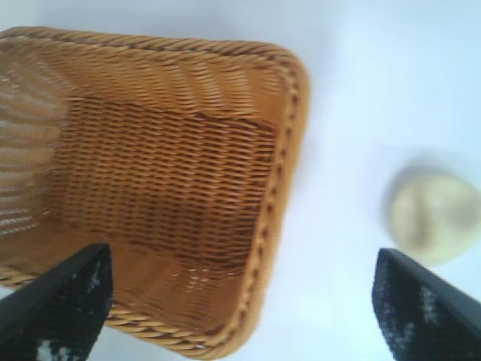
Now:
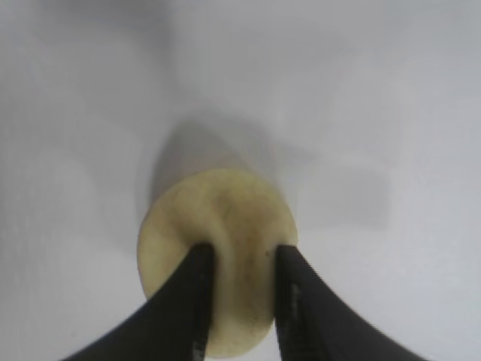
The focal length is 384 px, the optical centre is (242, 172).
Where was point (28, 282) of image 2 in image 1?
[318, 215]
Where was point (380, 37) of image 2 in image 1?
out of view
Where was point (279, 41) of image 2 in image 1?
out of view
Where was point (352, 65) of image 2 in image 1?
out of view
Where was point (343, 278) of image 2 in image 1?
out of view
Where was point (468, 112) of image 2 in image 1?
out of view
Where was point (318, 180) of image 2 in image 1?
out of view
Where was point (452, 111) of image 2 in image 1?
out of view
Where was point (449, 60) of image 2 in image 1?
out of view
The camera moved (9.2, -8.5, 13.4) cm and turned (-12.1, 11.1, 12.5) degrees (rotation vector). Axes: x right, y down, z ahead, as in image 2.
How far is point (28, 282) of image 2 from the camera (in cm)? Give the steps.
Match in image 1: (318, 215)
Lens distortion: small
Corrected for the turn = (318, 215) rotated by (12.1, -11.1, -12.5) degrees = (242, 125)
Shift in x = 242 - 28 = 214 px
Pixels from centre = 242 - 242 = 0 px
Depth = (focal length * move right - pixels from centre * move ahead) / shift = (384 * 9.2 - 0 * 13.4) / 214 = (3532.8 - 0) / 214 = 3532.8 / 214 = 16.5 cm
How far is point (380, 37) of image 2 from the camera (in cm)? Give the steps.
Match in image 1: out of view, so can't triangulate
Estimated depth: about 14.3 cm
